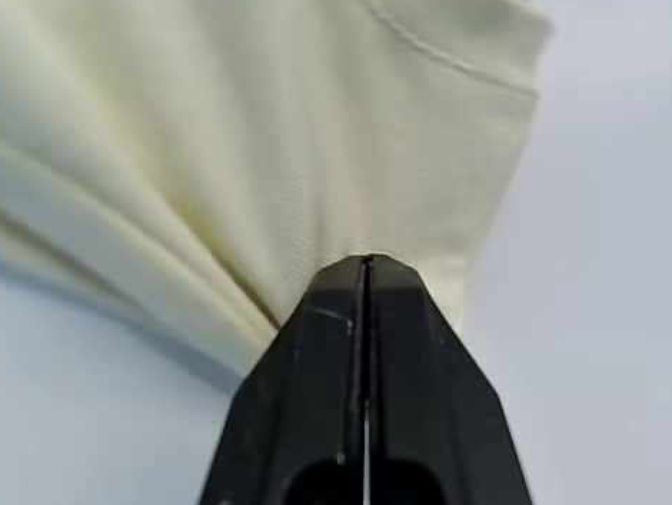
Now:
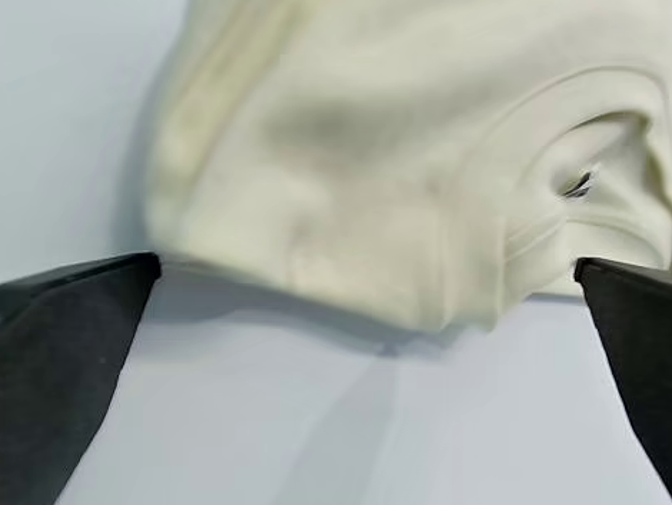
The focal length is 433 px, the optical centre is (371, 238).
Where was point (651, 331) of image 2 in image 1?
on the gripper
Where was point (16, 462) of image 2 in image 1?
on the gripper
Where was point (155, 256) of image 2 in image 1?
on the gripper
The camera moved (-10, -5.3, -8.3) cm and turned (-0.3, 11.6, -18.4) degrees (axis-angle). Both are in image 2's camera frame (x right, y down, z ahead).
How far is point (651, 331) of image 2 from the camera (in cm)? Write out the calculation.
In image 1: it moves with the camera, so can't triangulate
Estimated depth ≈ 7.4 cm
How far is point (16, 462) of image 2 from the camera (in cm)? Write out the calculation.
In image 1: it moves with the camera, so can't triangulate
Estimated depth ≈ 5.9 cm
